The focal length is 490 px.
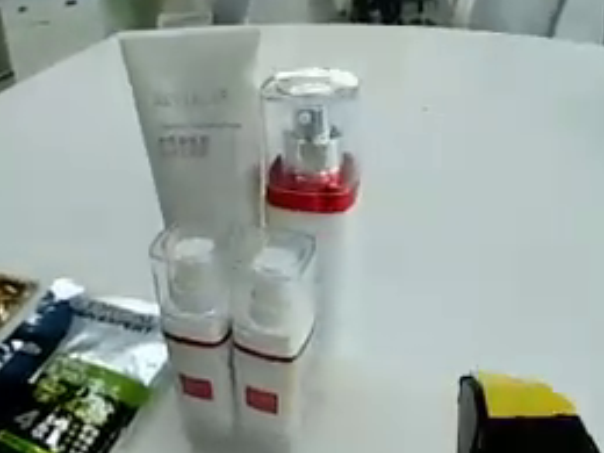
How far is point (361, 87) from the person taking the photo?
699 mm

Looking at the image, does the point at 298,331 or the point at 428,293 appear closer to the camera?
the point at 298,331

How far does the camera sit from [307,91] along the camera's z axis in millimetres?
189

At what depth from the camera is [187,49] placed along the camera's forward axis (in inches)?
7.27

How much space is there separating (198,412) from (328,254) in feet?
0.310

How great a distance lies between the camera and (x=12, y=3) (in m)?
2.394

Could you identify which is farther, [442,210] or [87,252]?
[442,210]

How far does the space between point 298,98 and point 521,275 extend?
24.7 centimetres

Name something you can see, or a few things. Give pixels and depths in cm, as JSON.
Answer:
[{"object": "tall white tube", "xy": [193, 135], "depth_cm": 20.0}, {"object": "red collar", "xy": [312, 196], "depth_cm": 19.8}]

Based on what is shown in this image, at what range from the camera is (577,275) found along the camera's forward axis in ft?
1.121

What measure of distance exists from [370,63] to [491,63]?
226 mm

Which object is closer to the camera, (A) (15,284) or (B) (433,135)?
(A) (15,284)

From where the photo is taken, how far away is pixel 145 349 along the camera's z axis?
284mm

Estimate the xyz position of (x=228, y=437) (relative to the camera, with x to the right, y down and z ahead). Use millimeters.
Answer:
(-31, 106, 230)

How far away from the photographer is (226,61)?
186 millimetres

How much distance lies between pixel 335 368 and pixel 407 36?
0.864 meters

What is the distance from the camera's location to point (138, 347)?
0.935 ft

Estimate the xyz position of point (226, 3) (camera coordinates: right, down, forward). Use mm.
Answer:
(-316, -1029, 2097)
